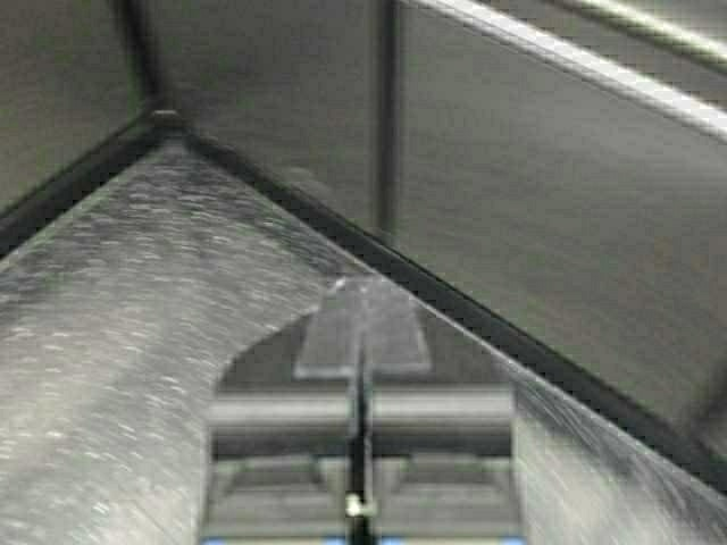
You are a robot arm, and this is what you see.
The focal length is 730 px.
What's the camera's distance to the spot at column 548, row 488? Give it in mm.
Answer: Around 909 mm
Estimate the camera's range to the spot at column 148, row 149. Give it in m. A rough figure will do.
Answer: Around 1.26 m
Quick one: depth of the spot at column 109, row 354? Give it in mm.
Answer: Around 1030 mm
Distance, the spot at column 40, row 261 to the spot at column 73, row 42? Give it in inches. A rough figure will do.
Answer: Around 13 in
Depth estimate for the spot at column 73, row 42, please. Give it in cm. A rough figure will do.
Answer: Around 106 cm
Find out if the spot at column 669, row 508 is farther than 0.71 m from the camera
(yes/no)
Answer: Yes
